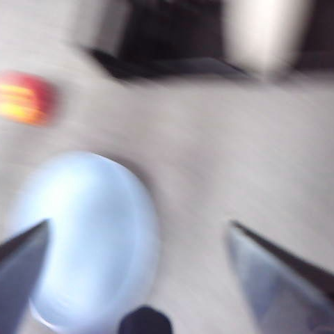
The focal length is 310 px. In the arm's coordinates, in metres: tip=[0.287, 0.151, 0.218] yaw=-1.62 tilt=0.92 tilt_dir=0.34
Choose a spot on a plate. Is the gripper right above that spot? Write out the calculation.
Plate: pixel (91, 236)
Where the gripper would land: (233, 279)
Gap right in the image ≈ -0.167 m
Gap up in the image ≈ 0.056 m
Image right, in the arm's axes = (cos(yaw), sin(yaw)) = (cos(-1.62), sin(-1.62)) = (-0.049, -0.999)
Image up, in the arm's axes = (-sin(yaw), cos(yaw)) = (0.999, -0.049)
Move = gap right * image right + gap up * image up = -0.167 * (-0.049, -0.999) + 0.056 * (0.999, -0.049) = (0.064, 0.164) m
Target = tip + move = (0.287, 0.151) + (0.064, 0.164) = (0.351, 0.315) m
Distance to move = sqrt(0.064^2 + 0.164^2) = 0.176 m
Lined up (within 0.02 m)? 0.176 >= 0.02, so no
